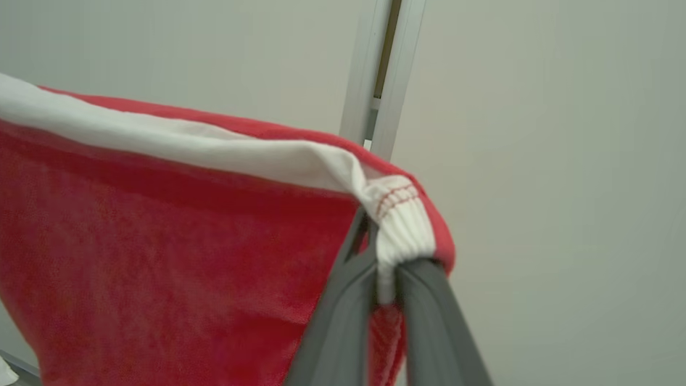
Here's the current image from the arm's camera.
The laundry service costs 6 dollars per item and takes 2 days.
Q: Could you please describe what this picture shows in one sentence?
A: A gripper with dark grey fingers is holding up a red cloth item with a white edge in front of pale, plain panels.
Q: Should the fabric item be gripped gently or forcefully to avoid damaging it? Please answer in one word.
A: Gently
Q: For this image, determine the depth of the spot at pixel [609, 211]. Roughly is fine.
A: 0.42 metres
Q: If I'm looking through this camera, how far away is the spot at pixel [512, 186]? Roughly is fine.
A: 0.45 metres
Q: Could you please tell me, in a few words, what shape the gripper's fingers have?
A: Long and narrow
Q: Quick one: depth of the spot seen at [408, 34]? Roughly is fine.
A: 0.47 metres
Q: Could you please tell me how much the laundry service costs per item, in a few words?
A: 6 dollars per item
